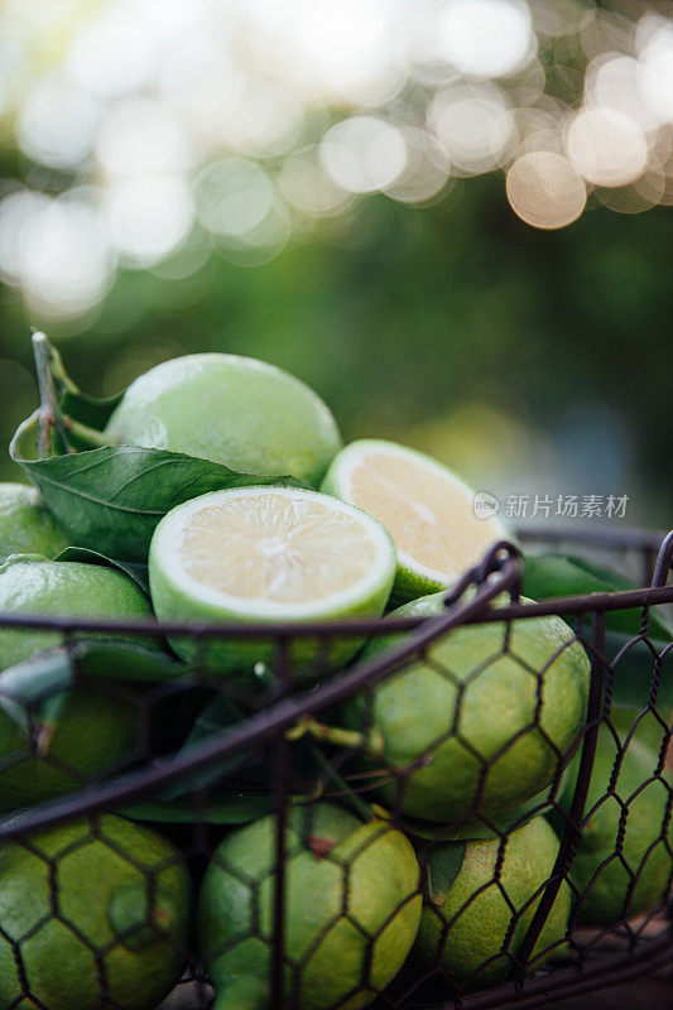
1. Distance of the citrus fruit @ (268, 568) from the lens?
10.5 inches from the camera.
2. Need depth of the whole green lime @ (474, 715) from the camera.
Looks like 10.0 inches.
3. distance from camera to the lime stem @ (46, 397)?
Close to 13.3 inches.
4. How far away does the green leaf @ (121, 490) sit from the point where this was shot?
The camera is 11.8 inches from the green leaf @ (121, 490).
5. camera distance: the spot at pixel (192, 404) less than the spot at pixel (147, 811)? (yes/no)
No
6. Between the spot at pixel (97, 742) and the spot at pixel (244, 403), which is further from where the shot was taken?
Probably the spot at pixel (244, 403).
